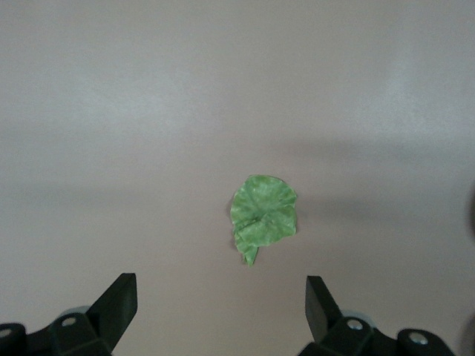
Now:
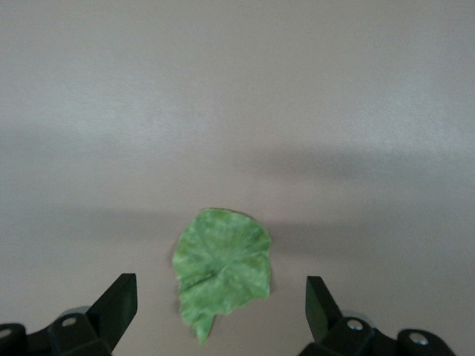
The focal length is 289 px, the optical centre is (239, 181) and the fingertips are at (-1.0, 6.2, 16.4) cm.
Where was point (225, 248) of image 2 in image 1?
[266, 201]
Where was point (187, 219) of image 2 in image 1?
[239, 182]
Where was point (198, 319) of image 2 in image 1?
[247, 250]
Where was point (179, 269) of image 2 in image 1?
[235, 216]
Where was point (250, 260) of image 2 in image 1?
[282, 209]
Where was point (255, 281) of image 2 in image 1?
[286, 223]
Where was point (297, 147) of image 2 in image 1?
[311, 132]
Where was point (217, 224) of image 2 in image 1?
[261, 185]
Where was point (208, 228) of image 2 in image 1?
[255, 188]
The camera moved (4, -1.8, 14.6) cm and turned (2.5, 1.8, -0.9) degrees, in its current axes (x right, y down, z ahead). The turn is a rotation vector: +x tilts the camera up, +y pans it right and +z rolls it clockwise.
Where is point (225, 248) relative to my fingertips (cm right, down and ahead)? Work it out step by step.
Same point in image 1: (266, 201)
Lens distortion: small
Corrected for the turn = (266, 201) rotated by (-2.5, -1.8, 0.9) degrees = (257, 214)
Shift in y = 214 - 248 = -34 px
Pixels from centre = 214 - 181 = 33 px
Depth = (focal length * move down - pixels from centre * move ahead) / shift = (289 * (-1.8) - 33 * 14.6) / (-34) = (-520.2 - 481.8) / (-34) = -1002 / (-34) = 29.5 cm
Right of the camera = (x - centre x) * depth / focal length = (225 - 239) * 29.5 / 289 = -1.4 cm
Down from the camera = (y - centre y) * depth / focal length = (248 - 181) * 29.5 / 289 = 6.8 cm
Offset = (right, down, depth) - fingertips = (-1.4, 6.8, 29.5) - (-1.0, 6.2, 16.4) = (-0.4, 0.6, 13.1) cm
Would the fingertips close on that exact spot? no
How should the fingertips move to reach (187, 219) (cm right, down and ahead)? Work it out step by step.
Same point in image 1: (239, 182)
Lens distortion: small
Corrected for the turn = (239, 182) rotated by (-2.5, -1.8, 0.9) degrees = (230, 195)
Shift in x = 230 - 187 = 43 px
Pixels from centre = 230 - 239 = -9 px
Depth = (focal length * move right - pixels from centre * move ahead) / shift = (289 * 4 - (-9) * 14.6) / 43 = (1156 - (-131.4)) / 43 = 1287.4 / 43 = 29.9 cm
Right of the camera = (x - centre x) * depth / focal length = (187 - 239) * 29.9 / 289 = -5.4 cm
Down from the camera = (y - centre y) * depth / focal length = (219 - 181) * 29.9 / 289 = 3.9 cm
Offset = (right, down, depth) - fingertips = (-5.4, 3.9, 29.9) - (-1.0, 6.2, 16.4) = (-4.4, -2.3, 13.5) cm
Would the fingertips close on that exact spot? no
